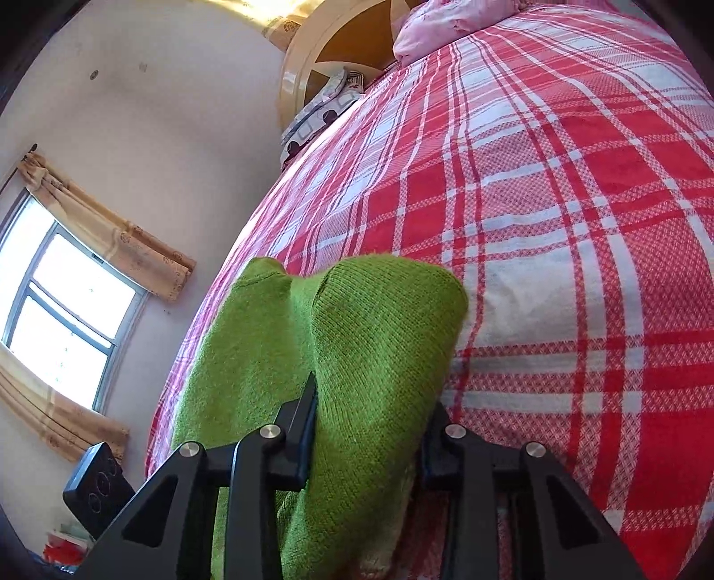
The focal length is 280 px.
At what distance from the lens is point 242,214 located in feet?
6.21

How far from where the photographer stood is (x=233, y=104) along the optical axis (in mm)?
1411

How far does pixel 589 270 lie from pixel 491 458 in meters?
0.07

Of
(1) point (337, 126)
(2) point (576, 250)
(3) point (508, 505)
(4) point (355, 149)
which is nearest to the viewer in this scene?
(3) point (508, 505)

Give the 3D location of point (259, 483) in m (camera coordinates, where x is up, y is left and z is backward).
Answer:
(-0.044, 0.025, -0.055)

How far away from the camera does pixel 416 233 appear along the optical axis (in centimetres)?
16.7

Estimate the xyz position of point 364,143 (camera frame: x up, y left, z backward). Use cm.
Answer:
(26.0, -0.7, -37.9)

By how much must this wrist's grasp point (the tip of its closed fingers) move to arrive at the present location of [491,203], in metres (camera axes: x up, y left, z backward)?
(0.094, -0.071, 0.000)

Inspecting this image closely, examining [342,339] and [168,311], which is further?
[168,311]

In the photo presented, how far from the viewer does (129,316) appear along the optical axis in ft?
4.29

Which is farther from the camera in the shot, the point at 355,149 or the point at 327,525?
the point at 355,149

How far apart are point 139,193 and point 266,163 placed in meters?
1.03

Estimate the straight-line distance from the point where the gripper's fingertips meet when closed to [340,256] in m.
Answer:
0.13

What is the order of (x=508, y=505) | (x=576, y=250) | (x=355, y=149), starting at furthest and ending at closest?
(x=355, y=149), (x=576, y=250), (x=508, y=505)

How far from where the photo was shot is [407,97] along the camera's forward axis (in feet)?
1.24

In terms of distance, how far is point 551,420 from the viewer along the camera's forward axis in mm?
66

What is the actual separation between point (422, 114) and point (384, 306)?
0.31 meters

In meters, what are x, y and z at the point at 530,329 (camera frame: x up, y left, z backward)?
(-0.008, -0.062, -0.086)

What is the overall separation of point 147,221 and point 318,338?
2020 millimetres

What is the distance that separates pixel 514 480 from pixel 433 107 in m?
0.37

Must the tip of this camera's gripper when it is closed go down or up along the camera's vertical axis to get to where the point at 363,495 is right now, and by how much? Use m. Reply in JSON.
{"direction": "down", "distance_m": 0.020}

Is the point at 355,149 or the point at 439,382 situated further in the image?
the point at 355,149

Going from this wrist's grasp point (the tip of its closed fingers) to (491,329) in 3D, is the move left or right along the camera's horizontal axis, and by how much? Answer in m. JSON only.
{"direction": "right", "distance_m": 0.051}

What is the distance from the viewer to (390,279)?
0.10m

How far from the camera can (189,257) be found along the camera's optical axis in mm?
1580

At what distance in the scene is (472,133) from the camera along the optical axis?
0.569 feet

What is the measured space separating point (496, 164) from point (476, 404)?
0.14 m
